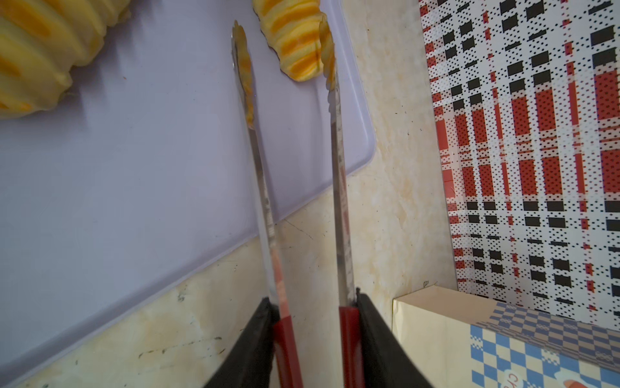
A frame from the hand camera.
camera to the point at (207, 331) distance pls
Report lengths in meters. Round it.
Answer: 0.17 meters.
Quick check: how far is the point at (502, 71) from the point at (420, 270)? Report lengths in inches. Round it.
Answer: 16 inches.
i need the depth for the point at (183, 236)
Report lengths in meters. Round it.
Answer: 0.16 meters.
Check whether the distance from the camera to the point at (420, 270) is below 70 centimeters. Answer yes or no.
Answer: Yes.
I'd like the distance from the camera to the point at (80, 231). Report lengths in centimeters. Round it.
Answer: 13 centimeters.
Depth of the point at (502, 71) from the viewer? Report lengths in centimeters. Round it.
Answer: 43 centimeters.
